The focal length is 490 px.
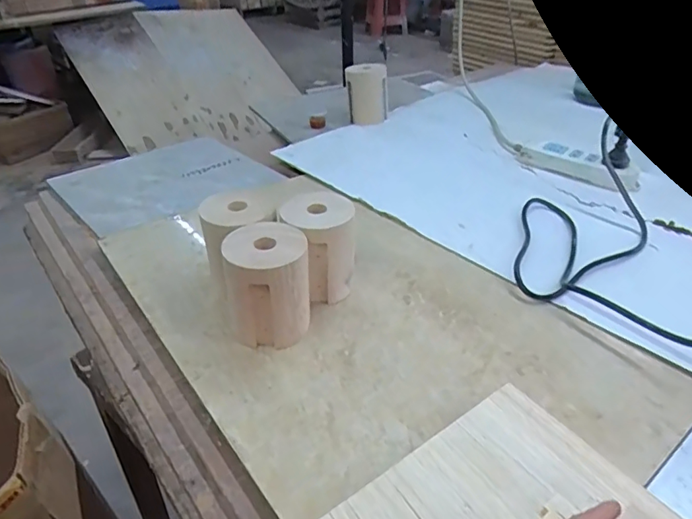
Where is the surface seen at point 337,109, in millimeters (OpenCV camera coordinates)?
(-18, -298, 971)

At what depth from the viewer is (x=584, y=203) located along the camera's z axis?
0.689 meters

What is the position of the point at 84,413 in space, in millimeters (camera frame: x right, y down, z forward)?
(-651, 383, 1215)

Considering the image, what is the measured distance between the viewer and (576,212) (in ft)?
2.183

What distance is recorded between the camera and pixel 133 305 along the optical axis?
0.533 metres

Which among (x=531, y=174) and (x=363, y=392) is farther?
(x=531, y=174)

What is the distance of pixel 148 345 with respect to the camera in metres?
0.490

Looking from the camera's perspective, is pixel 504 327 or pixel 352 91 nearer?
pixel 504 327

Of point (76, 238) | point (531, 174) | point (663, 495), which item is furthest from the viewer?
point (531, 174)

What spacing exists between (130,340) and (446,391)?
0.316m

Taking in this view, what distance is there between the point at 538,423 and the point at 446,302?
0.179 metres

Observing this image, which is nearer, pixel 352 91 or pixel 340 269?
pixel 340 269

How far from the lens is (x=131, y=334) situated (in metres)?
0.502

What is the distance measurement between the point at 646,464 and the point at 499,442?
0.410 ft

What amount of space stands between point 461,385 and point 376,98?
2.106 ft

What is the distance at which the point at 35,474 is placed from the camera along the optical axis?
418 millimetres

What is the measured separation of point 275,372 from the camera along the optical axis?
45.6cm

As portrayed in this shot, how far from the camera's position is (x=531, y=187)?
720 mm

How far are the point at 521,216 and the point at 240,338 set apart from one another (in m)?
0.403

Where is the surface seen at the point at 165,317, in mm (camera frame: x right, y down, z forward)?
(-192, 62, 519)

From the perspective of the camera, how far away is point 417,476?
1.132ft

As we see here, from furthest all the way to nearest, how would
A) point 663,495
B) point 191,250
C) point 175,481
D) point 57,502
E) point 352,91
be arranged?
point 352,91
point 191,250
point 57,502
point 175,481
point 663,495

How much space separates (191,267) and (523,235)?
0.416m
